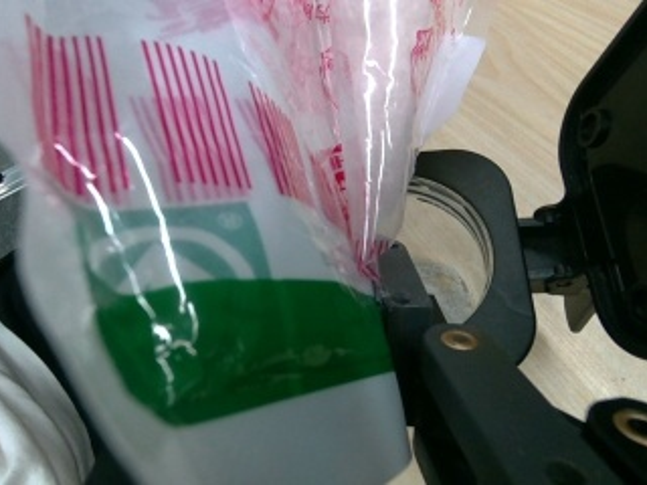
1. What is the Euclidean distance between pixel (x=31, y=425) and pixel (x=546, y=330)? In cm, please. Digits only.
28.3
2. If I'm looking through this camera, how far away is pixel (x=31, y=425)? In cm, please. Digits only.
25.3
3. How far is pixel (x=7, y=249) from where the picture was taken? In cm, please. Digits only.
108.5
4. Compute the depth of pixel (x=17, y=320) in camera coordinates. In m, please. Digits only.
0.313
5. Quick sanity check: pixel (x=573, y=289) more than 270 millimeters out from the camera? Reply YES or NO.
NO.
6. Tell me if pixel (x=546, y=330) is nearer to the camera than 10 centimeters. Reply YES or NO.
NO.
